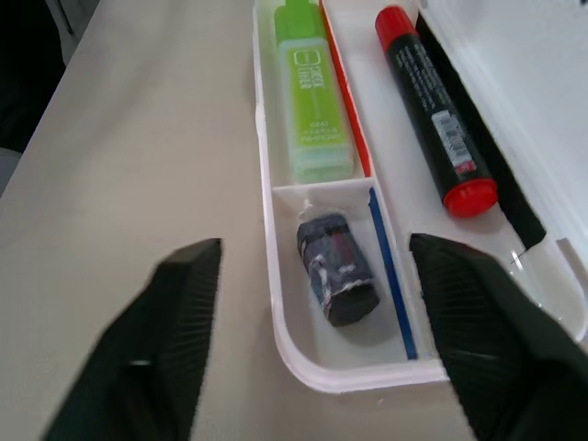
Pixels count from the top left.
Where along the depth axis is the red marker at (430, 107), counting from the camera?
It's 14 cm away.

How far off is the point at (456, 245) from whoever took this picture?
It's about 9 cm away.

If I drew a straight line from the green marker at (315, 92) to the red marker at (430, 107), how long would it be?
They're about 5 cm apart.

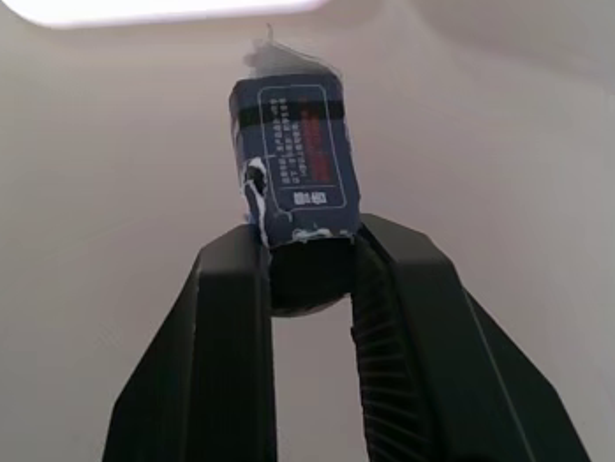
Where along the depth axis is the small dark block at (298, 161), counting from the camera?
It's 9 cm away.

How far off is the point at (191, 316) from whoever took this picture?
It's about 7 cm away.

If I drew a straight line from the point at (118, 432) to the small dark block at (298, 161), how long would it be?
They're about 4 cm apart.

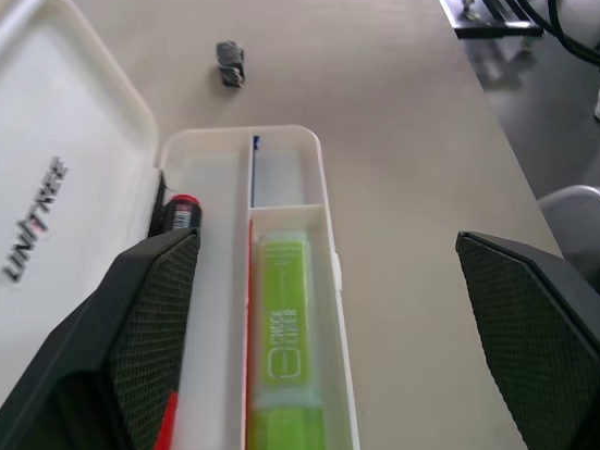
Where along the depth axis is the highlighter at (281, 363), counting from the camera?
It's 17 cm away.

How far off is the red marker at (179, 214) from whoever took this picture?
It's about 20 cm away.

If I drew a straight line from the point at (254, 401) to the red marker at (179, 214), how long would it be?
They're about 9 cm apart.

